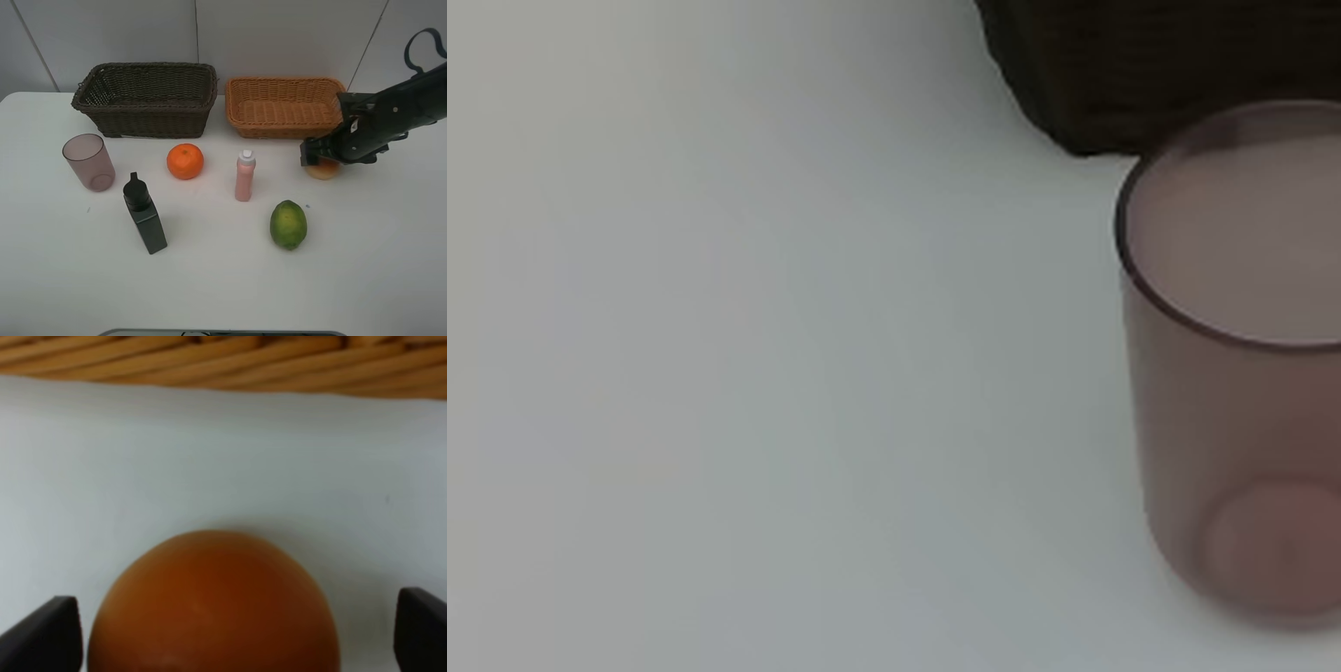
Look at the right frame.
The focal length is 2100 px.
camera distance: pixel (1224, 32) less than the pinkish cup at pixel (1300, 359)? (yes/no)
no
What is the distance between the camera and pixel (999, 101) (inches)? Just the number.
22.7
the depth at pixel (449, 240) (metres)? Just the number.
0.563
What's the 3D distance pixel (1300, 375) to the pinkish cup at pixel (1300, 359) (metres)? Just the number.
0.005
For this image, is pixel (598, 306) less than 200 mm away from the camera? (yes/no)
no
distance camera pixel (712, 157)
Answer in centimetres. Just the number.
57.3
